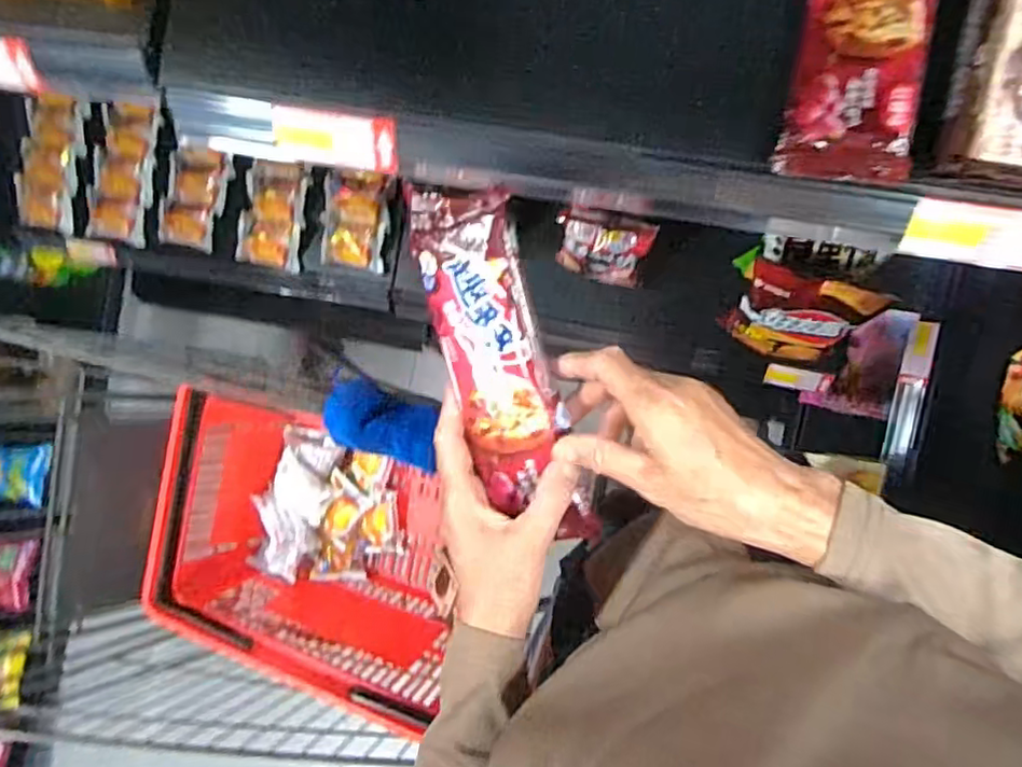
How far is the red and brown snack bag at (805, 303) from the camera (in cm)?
89.5
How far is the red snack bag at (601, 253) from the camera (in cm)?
95.1
